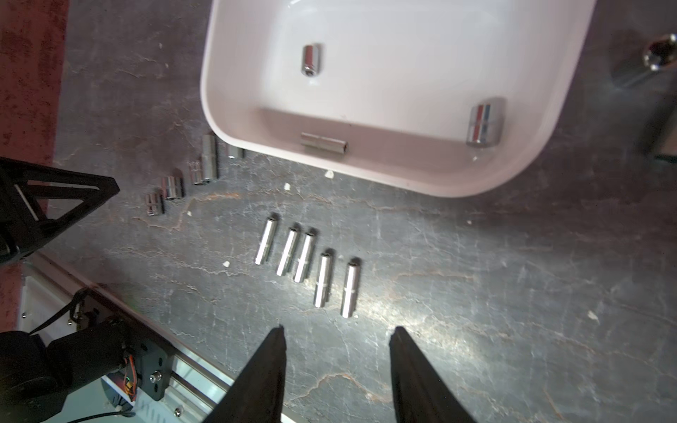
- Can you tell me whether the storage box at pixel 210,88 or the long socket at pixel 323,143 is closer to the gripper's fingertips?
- the long socket
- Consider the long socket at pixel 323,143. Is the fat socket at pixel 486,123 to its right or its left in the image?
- right
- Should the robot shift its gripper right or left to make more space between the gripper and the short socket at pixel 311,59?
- right
